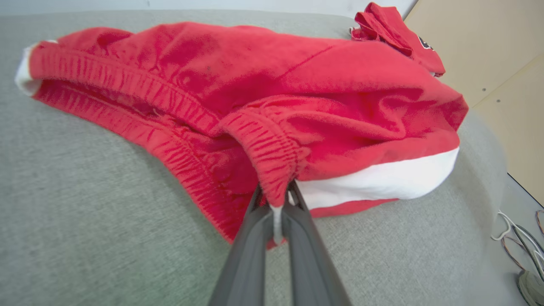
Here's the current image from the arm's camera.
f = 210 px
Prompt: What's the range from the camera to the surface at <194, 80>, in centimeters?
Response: It's about 12.5 centimeters away.

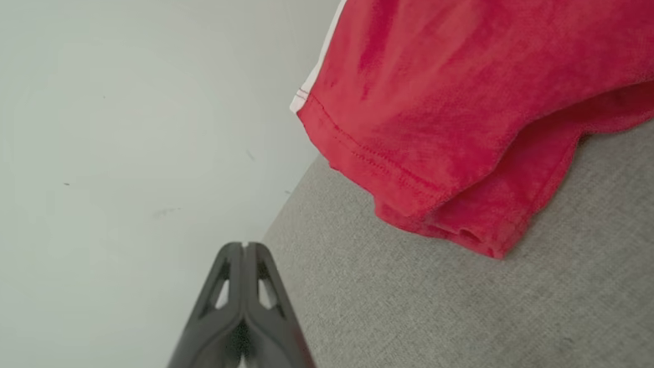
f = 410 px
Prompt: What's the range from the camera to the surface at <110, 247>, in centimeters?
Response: It's about 67.4 centimeters away.

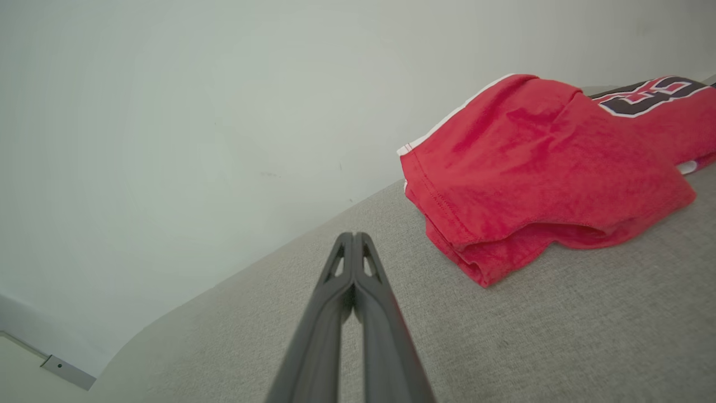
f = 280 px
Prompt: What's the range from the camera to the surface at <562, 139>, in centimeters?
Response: It's about 20.5 centimeters away.

